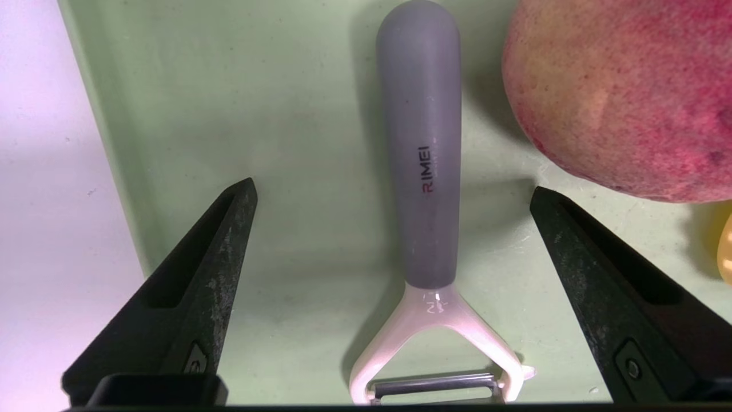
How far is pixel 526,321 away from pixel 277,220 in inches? 4 inches
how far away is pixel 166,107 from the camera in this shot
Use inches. 5 inches
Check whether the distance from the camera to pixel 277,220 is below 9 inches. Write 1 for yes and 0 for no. 1
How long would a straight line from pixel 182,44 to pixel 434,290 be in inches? 5 inches
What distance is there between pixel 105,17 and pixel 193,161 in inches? 2 inches
